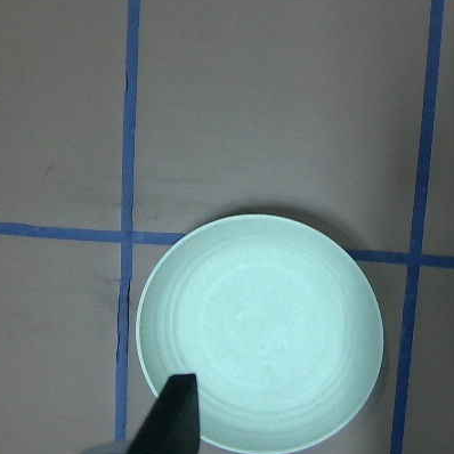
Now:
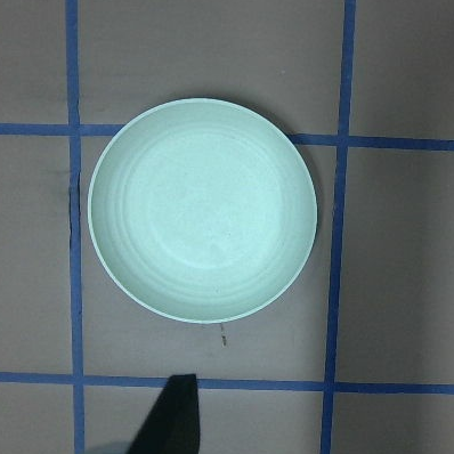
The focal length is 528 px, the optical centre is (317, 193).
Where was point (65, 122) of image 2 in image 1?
[118, 228]
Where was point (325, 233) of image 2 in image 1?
[391, 359]
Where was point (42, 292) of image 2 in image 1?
[87, 402]
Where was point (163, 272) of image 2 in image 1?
[212, 392]
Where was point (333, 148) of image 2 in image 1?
[404, 267]
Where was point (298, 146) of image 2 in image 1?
[363, 264]
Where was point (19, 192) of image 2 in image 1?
[69, 298]
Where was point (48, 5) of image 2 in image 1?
[106, 107]
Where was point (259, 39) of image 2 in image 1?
[326, 147]
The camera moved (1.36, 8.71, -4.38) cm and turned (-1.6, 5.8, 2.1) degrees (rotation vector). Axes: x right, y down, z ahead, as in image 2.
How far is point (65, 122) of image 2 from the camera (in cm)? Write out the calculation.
Match in image 1: (118, 228)
Lens distortion: small
Without the rotation = (118, 228) rotated by (1.6, -5.8, -2.1) degrees = (56, 223)
Shift in y = 223 − 122 = 101 px
Pixels from centre = 223 − 193 = 30 px
Depth = (focal length × move down − pixels from centre × move ahead) / shift = (528 × 8.71 − 30 × (-4.38)) / 101 = (4598.88 − (-131.4)) / 101 = 4730.28 / 101 = 46.8 cm
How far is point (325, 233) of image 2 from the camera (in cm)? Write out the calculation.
Match in image 1: (391, 359)
Lens distortion: small
Without the rotation = (391, 359) rotated by (1.6, -5.8, -2.1) degrees = (342, 340)
Shift in y = 340 − 233 = 107 px
Pixels from centre = 340 − 193 = 147 px
Depth = (focal length × move down − pixels from centre × move ahead) / shift = (528 × 8.71 − 147 × (-4.38)) / 107 = (4598.88 − (-643.86)) / 107 = 5242.74 / 107 = 49.0 cm
